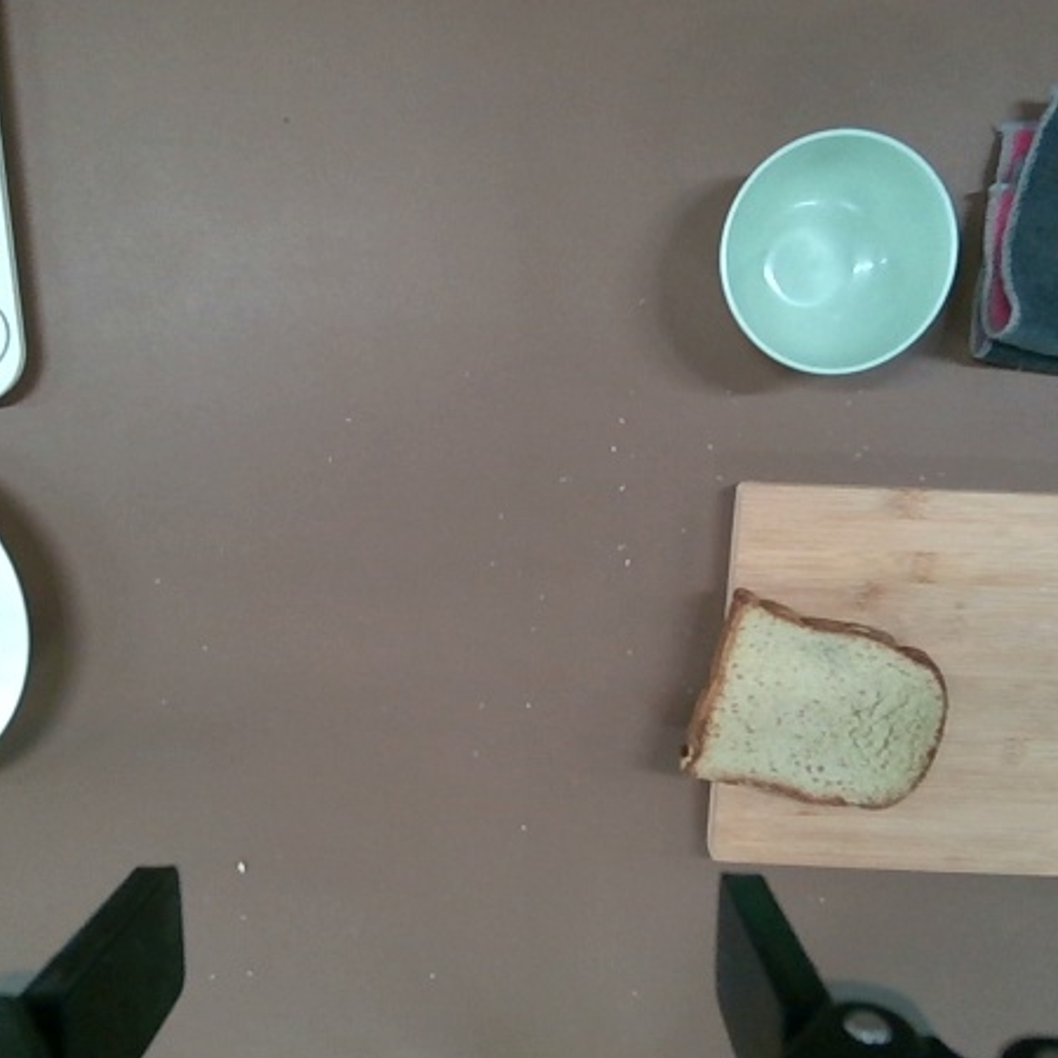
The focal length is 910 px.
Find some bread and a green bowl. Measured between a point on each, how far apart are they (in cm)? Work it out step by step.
Bread: at (819, 711), depth ≈ 53.5 cm
Green bowl: at (838, 240), depth ≈ 49.9 cm
Difference in the image plane ≈ 26.5 cm
Depth difference = 53.5 - 49.9 = 3.6 cm
Distance = √(difference in the image plane² + depth difference²) = √(26.5² + 3.6²) = 26.7 cm
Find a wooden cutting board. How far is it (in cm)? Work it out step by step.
Pixel: (974, 577)
Opposite edges: (979, 870), (994, 494)
Apparent size = √((994 - 979)² + (870 - 494)²) = 376 px
Actual size ≈ 23.8 cm
Distance = focal length · actual size / apparent size = 910 · 23.8 / 376 = 57.6 cm
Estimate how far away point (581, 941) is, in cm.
60.2
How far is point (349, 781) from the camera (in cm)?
58.6
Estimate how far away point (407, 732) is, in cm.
57.8
